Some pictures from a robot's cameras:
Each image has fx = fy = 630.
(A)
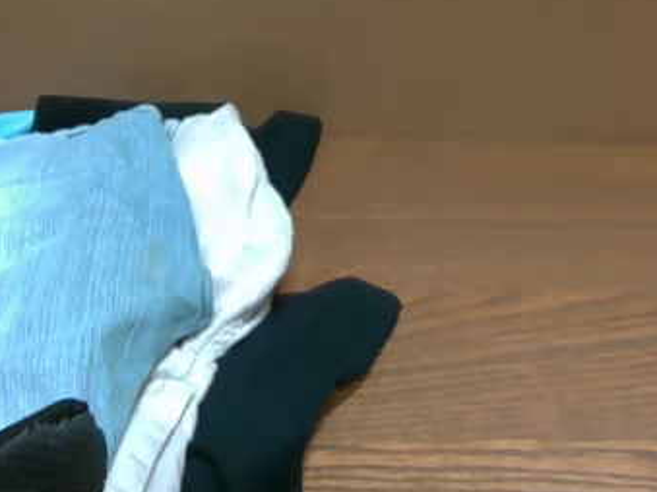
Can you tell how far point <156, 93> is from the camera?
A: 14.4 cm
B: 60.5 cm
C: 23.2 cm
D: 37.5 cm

B

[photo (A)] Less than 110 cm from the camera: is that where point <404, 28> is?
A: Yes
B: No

A

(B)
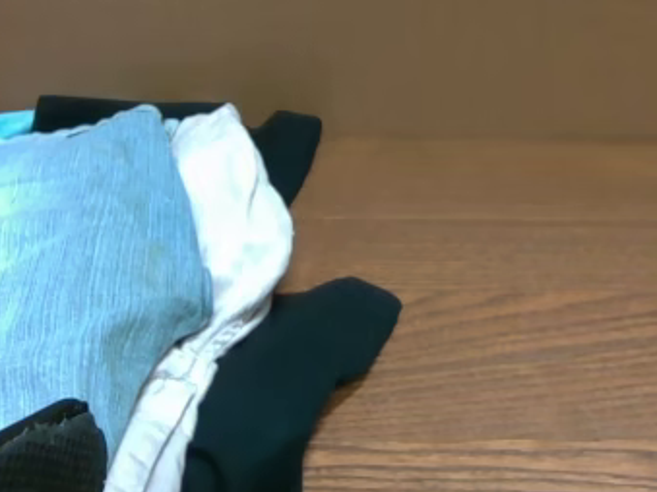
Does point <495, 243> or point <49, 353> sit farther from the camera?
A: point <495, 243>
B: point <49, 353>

A

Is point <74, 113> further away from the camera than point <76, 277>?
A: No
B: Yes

B

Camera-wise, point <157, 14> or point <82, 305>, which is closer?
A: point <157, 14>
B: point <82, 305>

B

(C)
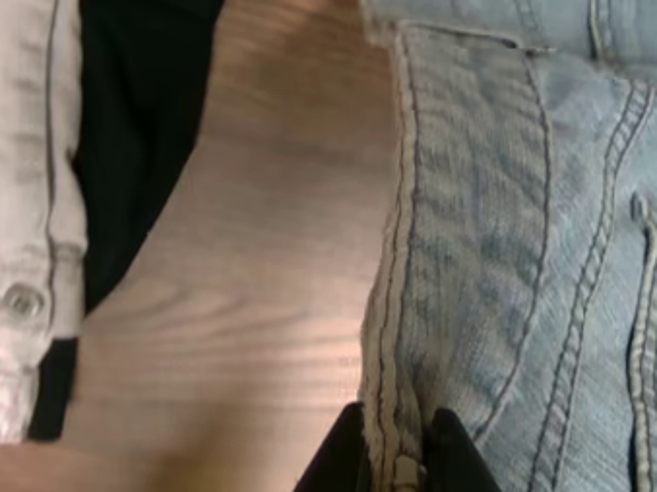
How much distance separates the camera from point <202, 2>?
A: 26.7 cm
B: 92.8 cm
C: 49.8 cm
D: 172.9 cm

A

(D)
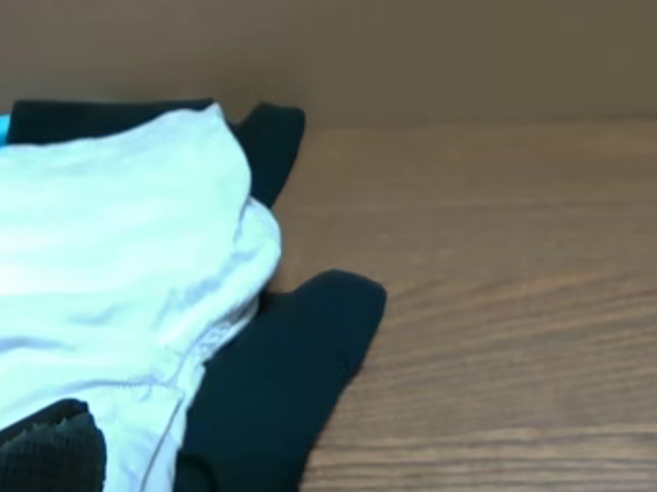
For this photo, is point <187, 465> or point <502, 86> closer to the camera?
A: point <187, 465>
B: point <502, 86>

A

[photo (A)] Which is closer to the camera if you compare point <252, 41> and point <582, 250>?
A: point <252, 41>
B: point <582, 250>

B

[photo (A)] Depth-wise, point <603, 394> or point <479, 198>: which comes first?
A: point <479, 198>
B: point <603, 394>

B

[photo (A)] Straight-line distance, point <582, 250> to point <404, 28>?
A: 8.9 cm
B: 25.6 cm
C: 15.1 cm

B

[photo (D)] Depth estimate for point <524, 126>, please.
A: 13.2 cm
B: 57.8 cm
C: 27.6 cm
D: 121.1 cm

B

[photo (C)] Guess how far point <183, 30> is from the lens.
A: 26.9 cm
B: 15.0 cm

A

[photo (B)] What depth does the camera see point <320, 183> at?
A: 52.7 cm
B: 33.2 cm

A

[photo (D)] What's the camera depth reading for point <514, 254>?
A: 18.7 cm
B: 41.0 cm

B

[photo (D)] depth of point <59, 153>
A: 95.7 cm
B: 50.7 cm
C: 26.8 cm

B

